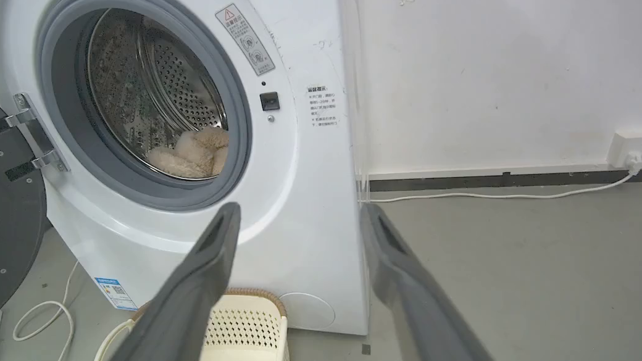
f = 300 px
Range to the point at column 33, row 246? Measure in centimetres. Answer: That's 44.8 centimetres.
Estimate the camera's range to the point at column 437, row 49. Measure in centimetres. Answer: I'd say 79.3 centimetres.
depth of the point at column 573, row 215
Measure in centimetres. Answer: The point at column 573, row 215 sits about 81.2 centimetres away.
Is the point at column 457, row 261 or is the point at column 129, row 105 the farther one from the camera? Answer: The point at column 457, row 261, it's more distant.
